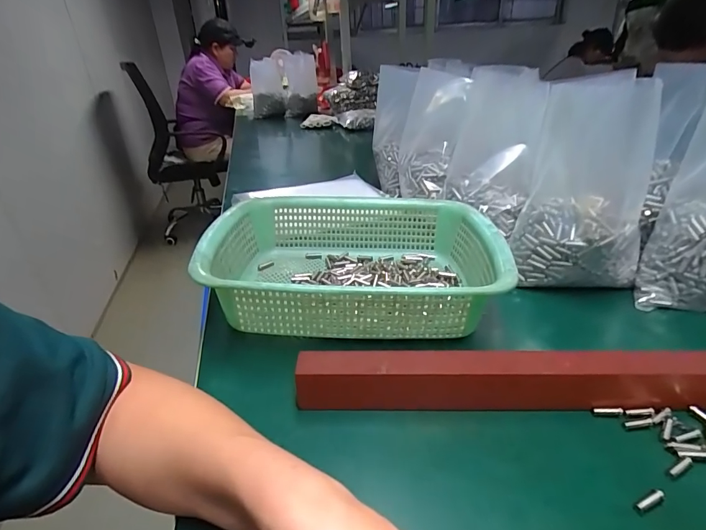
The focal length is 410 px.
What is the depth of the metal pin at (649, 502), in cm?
24.8
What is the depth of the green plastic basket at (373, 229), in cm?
44.7
